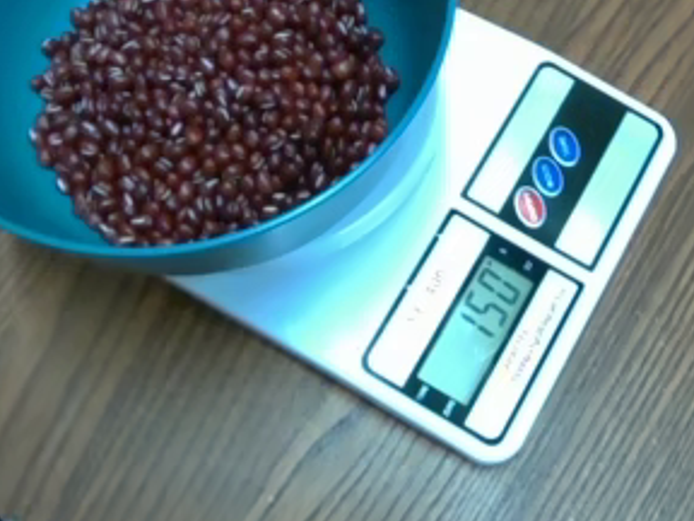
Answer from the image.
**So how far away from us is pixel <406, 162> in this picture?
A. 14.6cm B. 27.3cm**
B. 27.3cm

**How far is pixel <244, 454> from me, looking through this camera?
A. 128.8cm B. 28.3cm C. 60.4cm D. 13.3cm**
B. 28.3cm

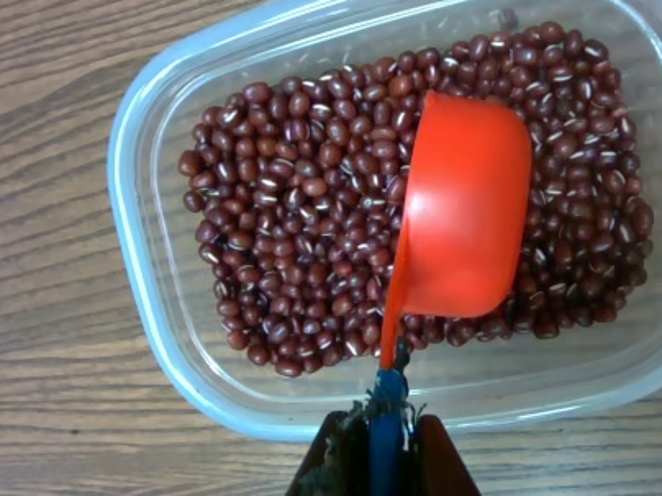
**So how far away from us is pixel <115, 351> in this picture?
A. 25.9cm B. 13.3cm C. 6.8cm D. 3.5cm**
A. 25.9cm

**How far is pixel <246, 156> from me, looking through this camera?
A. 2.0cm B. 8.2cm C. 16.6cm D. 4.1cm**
C. 16.6cm

